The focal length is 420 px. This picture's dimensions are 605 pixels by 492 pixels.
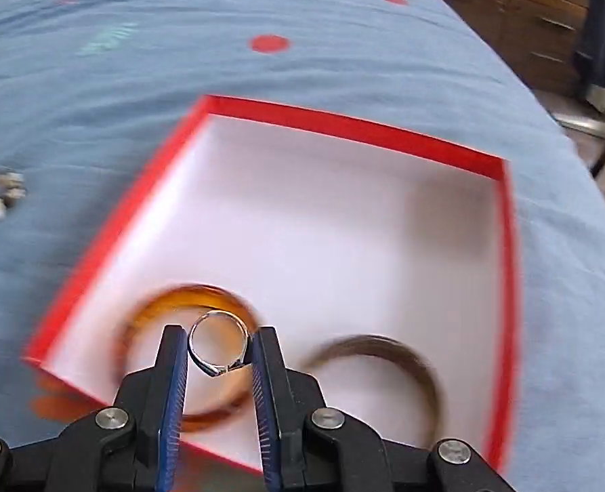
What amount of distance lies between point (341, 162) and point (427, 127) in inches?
3.88

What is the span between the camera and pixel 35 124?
0.984 ft

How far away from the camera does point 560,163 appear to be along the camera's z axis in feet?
1.07

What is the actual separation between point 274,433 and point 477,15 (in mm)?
1639

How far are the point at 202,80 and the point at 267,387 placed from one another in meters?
0.33

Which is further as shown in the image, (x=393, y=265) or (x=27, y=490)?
(x=393, y=265)

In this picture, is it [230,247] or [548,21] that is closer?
[230,247]

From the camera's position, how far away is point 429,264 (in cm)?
23.6

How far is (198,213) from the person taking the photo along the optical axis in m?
0.25

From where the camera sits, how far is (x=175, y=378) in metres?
0.09

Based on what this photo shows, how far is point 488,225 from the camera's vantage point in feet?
0.77

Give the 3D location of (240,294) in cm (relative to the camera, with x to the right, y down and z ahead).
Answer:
(-3.3, 2.6, 21.9)

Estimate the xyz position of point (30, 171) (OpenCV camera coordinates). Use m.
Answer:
(-0.203, -0.056, 0.262)

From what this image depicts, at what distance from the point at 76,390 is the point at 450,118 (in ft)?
1.10

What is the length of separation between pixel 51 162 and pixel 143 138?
76 millimetres

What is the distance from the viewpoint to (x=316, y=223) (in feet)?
0.83

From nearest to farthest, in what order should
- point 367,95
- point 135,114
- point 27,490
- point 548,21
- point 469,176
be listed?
point 27,490, point 469,176, point 135,114, point 367,95, point 548,21

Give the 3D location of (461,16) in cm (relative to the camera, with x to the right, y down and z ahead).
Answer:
(62.5, -81.4, 129.3)

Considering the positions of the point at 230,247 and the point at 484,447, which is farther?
the point at 230,247

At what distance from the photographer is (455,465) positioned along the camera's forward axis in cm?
6.9

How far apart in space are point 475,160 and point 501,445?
168mm

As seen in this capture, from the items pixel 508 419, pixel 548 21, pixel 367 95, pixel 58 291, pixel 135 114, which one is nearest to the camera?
pixel 508 419

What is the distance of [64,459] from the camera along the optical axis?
5.8 cm
